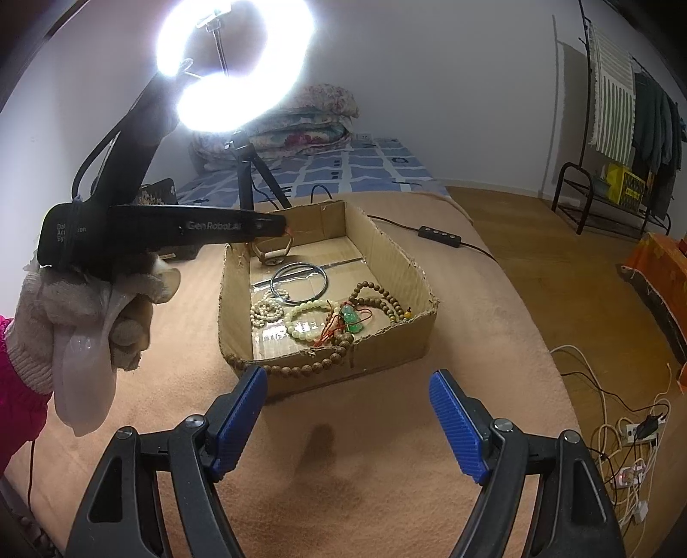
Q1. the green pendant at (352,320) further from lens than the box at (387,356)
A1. Yes.

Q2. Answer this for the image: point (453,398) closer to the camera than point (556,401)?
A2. Yes.

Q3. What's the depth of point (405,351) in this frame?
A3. About 20.8 centimeters.

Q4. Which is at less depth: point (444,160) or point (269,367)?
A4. Point (269,367).

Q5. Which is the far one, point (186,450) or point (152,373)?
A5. Point (152,373).

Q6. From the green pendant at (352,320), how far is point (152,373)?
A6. About 23.5 centimeters.

